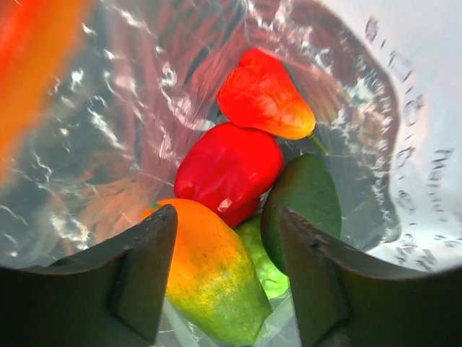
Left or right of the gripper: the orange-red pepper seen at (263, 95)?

Right

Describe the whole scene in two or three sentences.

The camera looks down into a clear, crinkled plastic bag holding colorful vegetable-like items in red, orange and green. Two dark gripper fingers reach in from the bottom of the view. A blurry orange shape sits close to the camera at the upper left, and a pale surface with faint printed markings shows at the right.

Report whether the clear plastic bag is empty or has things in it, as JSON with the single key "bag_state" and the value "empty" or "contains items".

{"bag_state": "contains items"}

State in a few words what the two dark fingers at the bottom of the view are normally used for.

Grasping and holding objects

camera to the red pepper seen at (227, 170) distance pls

Approx. 22.4cm

